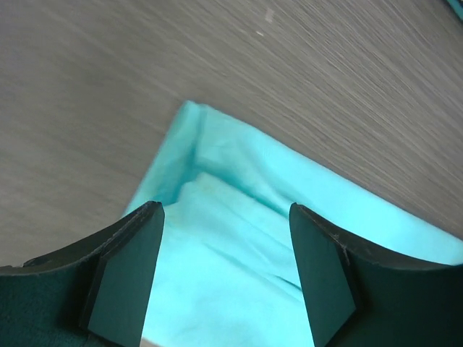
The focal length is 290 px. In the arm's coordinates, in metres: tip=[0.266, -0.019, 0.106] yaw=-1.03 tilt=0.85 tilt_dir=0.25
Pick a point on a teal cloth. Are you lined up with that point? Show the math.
Teal cloth: pixel (226, 181)
Spot straight below the gripper: (192, 189)
Gap right in the image ≈ 0.028 m
Gap up in the image ≈ 0.006 m
Image right, in the arm's axes = (cos(yaw), sin(yaw)) = (cos(-1.03), sin(-1.03)) = (0.515, -0.857)
Image up, in the arm's axes = (-sin(yaw), cos(yaw)) = (0.857, 0.515)
Move = gap right × image right + gap up × image up = 0.028 × (0.515, -0.857) + 0.006 × (0.857, 0.515) = (0.020, -0.021) m
Target = tip + move = (0.266, -0.019) + (0.020, -0.021) = (0.286, -0.040) m
Length of the move = √(0.020² + (-0.021)²) = 0.029 m
Lined up (within 0.02 m)? 0.029 ≥ 0.02, so no
